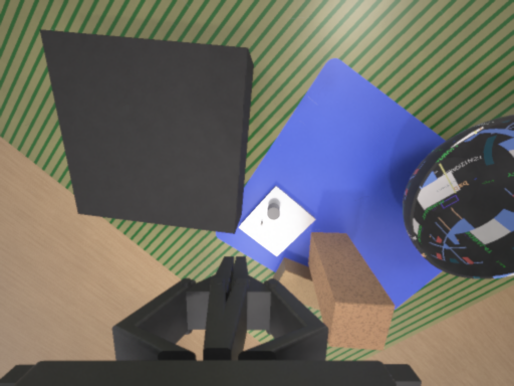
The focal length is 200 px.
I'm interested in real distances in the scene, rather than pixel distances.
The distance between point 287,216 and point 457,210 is 8.3 inches.
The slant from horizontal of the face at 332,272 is 90 degrees.
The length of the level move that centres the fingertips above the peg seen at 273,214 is 1.2 inches.
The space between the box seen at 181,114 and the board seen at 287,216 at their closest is 0.3 inches.
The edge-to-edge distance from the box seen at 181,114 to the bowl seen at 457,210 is 6.6 inches.
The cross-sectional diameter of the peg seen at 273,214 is 0.7 inches.
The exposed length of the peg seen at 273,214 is 0.6 inches.
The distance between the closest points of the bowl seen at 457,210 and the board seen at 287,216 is 3.7 inches.
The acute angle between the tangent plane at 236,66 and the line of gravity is 90 degrees.
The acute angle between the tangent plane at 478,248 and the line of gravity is 32 degrees.
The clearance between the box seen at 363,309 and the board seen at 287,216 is 0.5 inches.
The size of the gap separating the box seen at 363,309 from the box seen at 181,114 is 3.9 inches.
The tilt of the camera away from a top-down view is 19 degrees.
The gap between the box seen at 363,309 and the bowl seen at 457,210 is 1.9 inches.
